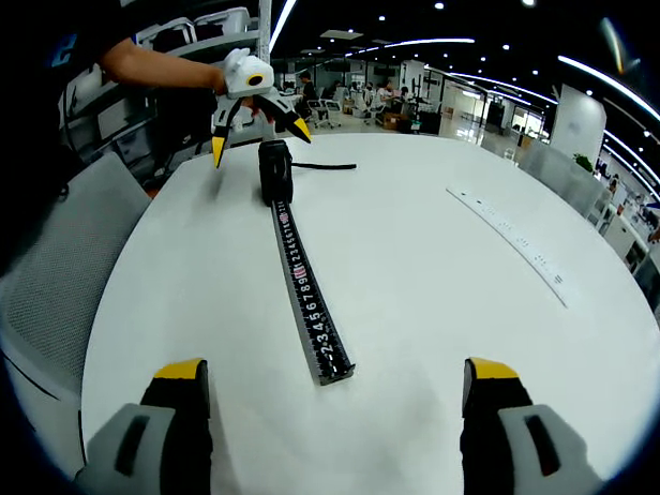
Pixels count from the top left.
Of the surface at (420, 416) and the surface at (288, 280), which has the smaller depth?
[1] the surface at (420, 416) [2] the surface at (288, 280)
[1] the surface at (420, 416)
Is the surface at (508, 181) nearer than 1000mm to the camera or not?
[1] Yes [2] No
[1] Yes
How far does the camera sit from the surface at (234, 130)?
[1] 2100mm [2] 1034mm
[2] 1034mm
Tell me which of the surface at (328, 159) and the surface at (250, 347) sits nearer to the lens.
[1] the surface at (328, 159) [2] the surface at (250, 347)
[2] the surface at (250, 347)
